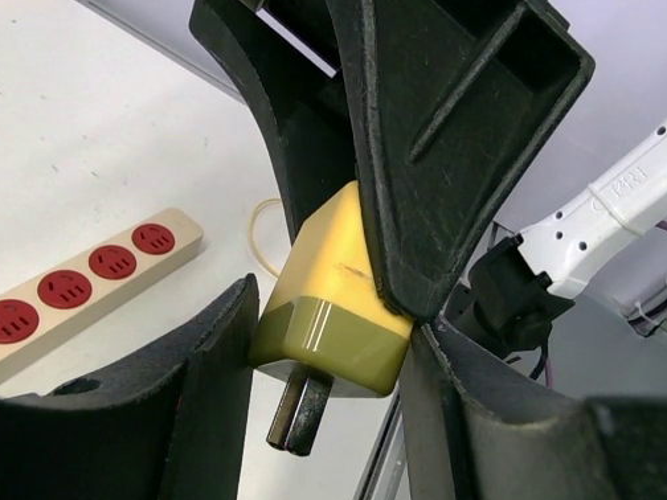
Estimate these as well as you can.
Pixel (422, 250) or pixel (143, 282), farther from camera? pixel (143, 282)
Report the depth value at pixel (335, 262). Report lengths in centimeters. about 11.1cm
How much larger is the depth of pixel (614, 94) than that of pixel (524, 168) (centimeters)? about 50.4cm
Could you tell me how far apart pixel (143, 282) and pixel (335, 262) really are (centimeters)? about 38.0cm
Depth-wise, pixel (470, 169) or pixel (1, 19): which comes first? pixel (470, 169)
